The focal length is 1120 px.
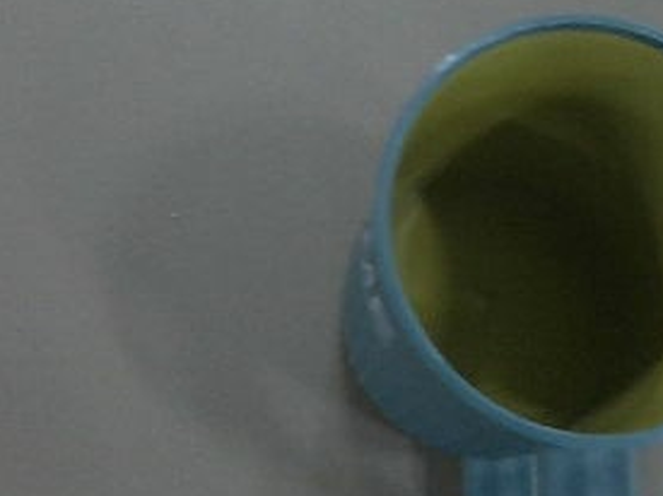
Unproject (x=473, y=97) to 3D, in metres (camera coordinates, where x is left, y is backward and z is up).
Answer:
(-0.031, -0.242, 0.033)

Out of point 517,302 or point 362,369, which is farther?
point 517,302

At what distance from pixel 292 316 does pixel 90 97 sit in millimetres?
81

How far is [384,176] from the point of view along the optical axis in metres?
0.203

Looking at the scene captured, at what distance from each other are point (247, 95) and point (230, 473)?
10.0 centimetres

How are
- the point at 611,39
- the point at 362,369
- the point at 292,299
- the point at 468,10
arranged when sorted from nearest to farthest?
1. the point at 611,39
2. the point at 362,369
3. the point at 292,299
4. the point at 468,10

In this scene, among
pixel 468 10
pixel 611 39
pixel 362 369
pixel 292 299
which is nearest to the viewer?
pixel 611 39

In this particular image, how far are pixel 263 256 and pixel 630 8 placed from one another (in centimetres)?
13.2

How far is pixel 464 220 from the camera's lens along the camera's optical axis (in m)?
0.300

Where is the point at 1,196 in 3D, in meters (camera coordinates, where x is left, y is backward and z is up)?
(0.085, -0.295, 0.014)

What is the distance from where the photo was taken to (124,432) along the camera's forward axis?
28.3cm

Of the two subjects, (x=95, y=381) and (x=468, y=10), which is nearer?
(x=95, y=381)

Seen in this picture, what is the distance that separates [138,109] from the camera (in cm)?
30.4

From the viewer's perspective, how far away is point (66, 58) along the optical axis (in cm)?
30.6

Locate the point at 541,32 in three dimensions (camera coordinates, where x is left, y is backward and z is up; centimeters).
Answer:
(-4.1, -21.4, 4.2)

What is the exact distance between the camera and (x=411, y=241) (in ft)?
0.978

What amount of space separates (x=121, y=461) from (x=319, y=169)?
8.9 centimetres

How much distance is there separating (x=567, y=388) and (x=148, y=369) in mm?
107

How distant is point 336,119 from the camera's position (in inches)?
12.11

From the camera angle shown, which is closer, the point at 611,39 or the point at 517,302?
the point at 611,39

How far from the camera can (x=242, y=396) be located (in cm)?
28.8

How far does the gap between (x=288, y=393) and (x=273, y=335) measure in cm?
1.5

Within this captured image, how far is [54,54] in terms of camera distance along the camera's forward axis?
306 millimetres
